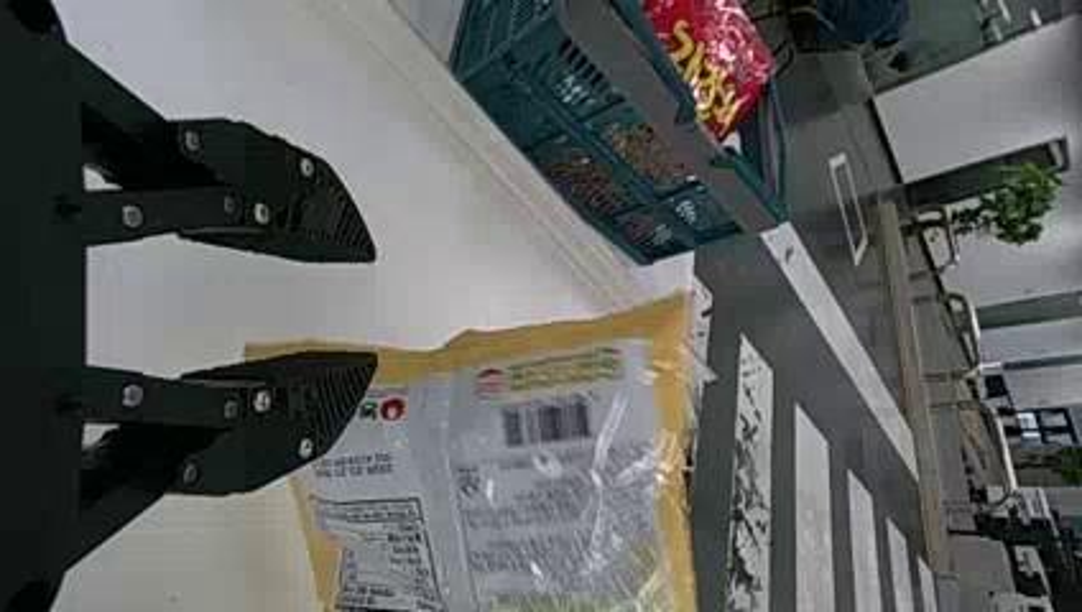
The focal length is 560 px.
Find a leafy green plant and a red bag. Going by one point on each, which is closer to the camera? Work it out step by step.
Leafy green plant: pixel (1011, 210), depth ~ 688.3 cm
Red bag: pixel (708, 31), depth ~ 50.5 cm
Depths: 50.5 < 688.3
Closer to the camera: red bag
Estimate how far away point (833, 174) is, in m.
5.486
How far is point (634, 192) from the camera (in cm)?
50.1
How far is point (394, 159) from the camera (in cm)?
38.3
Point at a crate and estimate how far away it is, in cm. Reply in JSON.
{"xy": [549, 98], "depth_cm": 41.4}
